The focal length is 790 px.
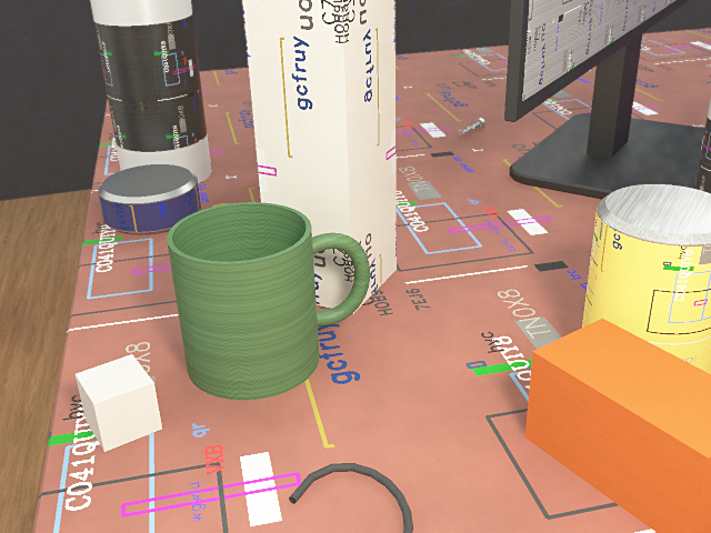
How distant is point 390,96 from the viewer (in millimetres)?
533

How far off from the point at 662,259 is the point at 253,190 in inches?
17.28

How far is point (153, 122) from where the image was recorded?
726mm

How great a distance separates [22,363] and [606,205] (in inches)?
75.37

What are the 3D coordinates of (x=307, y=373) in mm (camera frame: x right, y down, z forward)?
(-29, 65, 481)

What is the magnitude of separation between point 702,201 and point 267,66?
0.873 feet

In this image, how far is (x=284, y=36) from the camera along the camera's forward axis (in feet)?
1.57

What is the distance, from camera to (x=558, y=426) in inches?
15.94

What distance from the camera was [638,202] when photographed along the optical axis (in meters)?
0.43

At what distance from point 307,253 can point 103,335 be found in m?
0.17

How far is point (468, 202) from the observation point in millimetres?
713

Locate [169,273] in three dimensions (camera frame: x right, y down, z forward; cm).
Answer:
(-14.3, 0.6, 60.9)

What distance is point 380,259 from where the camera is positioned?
22.49 inches

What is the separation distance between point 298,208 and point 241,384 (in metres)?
0.13

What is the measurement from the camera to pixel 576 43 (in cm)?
57.2

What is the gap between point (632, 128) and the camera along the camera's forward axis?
85.1 cm

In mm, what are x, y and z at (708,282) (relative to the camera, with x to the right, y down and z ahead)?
(180, 8, 406)

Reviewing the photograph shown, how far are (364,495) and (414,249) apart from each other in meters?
0.28
